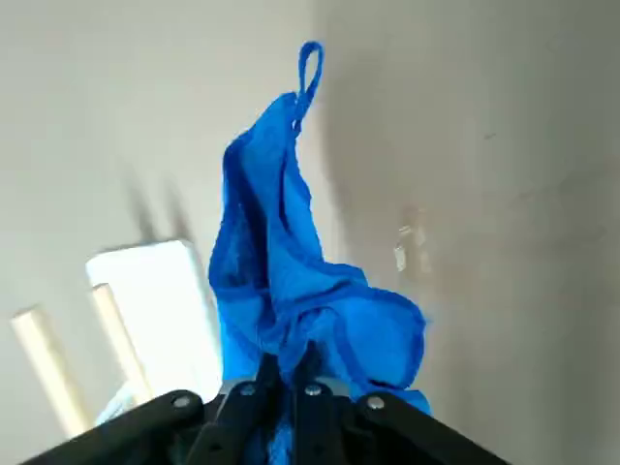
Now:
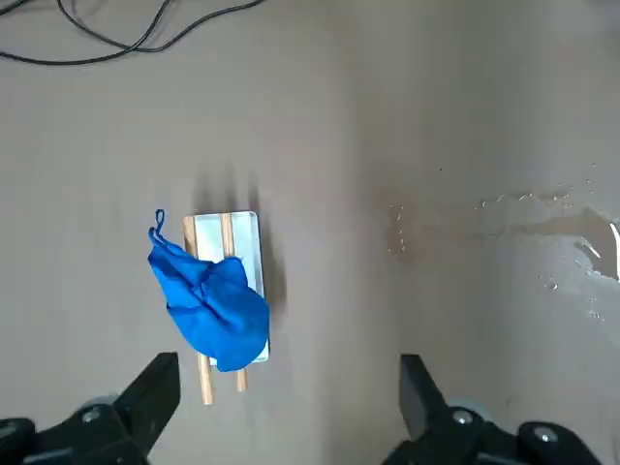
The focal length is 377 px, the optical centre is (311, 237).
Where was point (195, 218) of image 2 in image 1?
[101, 255]
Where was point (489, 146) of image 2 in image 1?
[596, 76]
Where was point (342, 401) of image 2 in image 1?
out of view
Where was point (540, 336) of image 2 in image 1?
out of view
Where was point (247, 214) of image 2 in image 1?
[177, 244]
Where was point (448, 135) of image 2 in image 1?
[512, 64]
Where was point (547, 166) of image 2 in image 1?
out of view
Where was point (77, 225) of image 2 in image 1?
out of view
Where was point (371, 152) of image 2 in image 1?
[368, 115]
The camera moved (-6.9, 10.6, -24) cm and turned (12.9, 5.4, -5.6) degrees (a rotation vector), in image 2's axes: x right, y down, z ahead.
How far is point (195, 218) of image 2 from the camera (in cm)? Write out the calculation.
Match in image 1: (101, 255)
Lens distortion: small
Without the rotation = (101, 255) rotated by (-12.9, -5.4, 5.6) degrees = (39, 321)
Parallax in x = 39 - 195 = -156 px
Pixels from centre = 39 - 311 = -272 px
Depth = (focal length * move right - pixels from centre * move ahead) / parallax = (377 * (-6.9) - (-272) * (-24)) / (-156) = (-2601.3 - 6528) / (-156) = -9129.3 / (-156) = 58.5 cm
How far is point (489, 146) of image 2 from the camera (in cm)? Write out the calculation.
Match in image 1: (596, 76)
Lens distortion: small
Without the rotation = (596, 76) rotated by (-12.9, -5.4, 5.6) degrees = (539, 199)
Parallax in y = 199 - 146 = 53 px
Pixels from centre = 199 - 237 = -38 px
Depth = (focal length * move down - pixels from centre * move ahead) / parallax = (377 * 10.6 - (-38) * (-24)) / 53 = (3996.2 - 912) / 53 = 3084.2 / 53 = 58.2 cm
